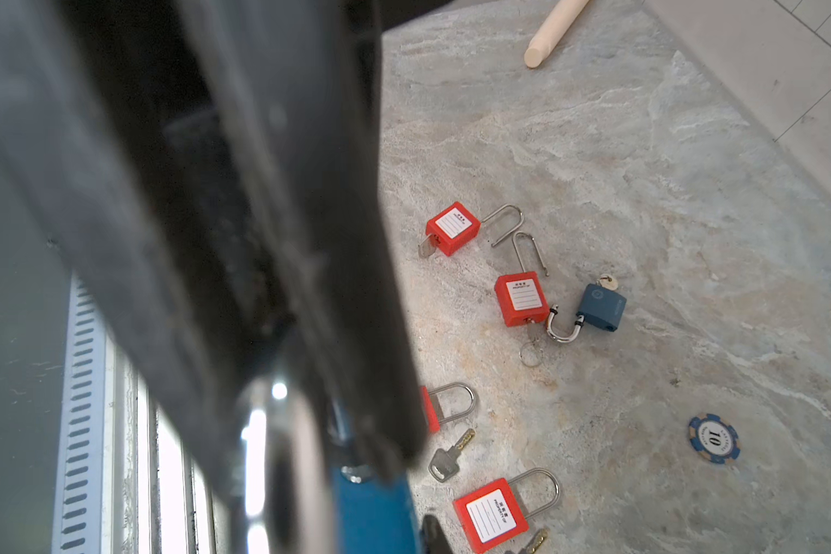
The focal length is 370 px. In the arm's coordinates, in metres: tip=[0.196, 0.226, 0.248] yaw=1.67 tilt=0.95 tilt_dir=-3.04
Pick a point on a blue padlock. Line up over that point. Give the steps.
Blue padlock: at (374, 550)
Where the gripper would land: (371, 538)
Offset right in the image ≈ 0.001 m
Offset up in the image ≈ -0.001 m
Image right, in the arm's axes = (cos(yaw), sin(yaw)) = (cos(1.67), sin(1.67)) = (-0.099, 0.995)
Image up, in the arm's axes = (-sin(yaw), cos(yaw)) = (-0.995, -0.099)
Move = offset right × image right + offset up × image up = 0.001 × (-0.099, 0.995) + (-0.001) × (-0.995, -0.099) = (0.001, 0.001) m
New position = tip + move = (0.196, 0.226) + (0.001, 0.001) = (0.197, 0.227) m
Distance to move = √(0.001² + 0.001²) = 0.001 m
Lined up already (within 0.02 m)? 0.001 < 0.02, so yes
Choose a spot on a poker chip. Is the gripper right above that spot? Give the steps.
Poker chip: at (714, 437)
Where the gripper would land: (371, 538)
Offset right in the image ≈ 0.301 m
Offset up in the image ≈ 0.070 m
Image right, in the arm's axes = (cos(yaw), sin(yaw)) = (cos(1.67), sin(1.67)) = (-0.099, 0.995)
Image up, in the arm's axes = (-sin(yaw), cos(yaw)) = (-0.995, -0.099)
Move = offset right × image right + offset up × image up = 0.301 × (-0.099, 0.995) + 0.070 × (-0.995, -0.099) = (-0.099, 0.293) m
New position = tip + move = (0.196, 0.226) + (-0.099, 0.293) = (0.097, 0.519) m
Distance to move = √((-0.099)² + 0.293²) = 0.309 m
Lined up (within 0.02 m)? 0.309 ≥ 0.02, so no
